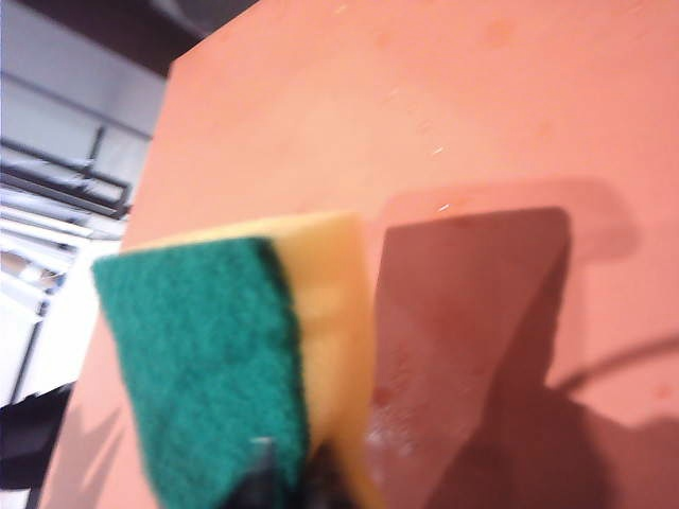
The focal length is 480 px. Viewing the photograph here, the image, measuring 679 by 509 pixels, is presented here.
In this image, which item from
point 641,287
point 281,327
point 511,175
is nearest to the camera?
point 281,327

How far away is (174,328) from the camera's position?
0.108 metres

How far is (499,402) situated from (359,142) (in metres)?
0.134

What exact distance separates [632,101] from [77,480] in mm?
413

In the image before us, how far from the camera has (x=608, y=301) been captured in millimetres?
130

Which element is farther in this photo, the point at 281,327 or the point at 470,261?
the point at 470,261

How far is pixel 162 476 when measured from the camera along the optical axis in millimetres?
113

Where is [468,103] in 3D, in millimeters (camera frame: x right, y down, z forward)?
(47, -58, 187)

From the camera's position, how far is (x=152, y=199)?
16.32 inches

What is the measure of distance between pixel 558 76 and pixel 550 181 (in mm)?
38

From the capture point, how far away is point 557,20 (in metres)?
0.169

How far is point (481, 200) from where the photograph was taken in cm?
16.9

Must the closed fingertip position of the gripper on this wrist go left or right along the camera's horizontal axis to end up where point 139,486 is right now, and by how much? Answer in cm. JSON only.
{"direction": "left", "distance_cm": 11.3}

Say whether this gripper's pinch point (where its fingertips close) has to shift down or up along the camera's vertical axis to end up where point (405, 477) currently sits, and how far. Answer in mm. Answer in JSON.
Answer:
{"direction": "down", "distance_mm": 36}

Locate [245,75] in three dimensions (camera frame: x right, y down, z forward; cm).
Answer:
(-7.2, -12.7, 34.6)

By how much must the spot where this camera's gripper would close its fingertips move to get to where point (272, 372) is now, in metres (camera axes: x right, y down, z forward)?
(-0.006, -0.013, 0.001)

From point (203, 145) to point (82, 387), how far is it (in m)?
0.230

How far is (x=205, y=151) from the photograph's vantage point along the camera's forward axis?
14.13 inches

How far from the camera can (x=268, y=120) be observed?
300mm

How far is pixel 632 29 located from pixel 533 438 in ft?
0.413

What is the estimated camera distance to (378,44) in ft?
0.789

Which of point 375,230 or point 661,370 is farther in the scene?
point 375,230

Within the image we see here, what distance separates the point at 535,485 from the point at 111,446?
29.8 cm

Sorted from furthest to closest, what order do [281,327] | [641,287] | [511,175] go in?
[511,175], [641,287], [281,327]

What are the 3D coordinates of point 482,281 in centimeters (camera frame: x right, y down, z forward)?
(4.5, 0.9, 15.9)

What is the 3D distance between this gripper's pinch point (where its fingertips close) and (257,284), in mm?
32
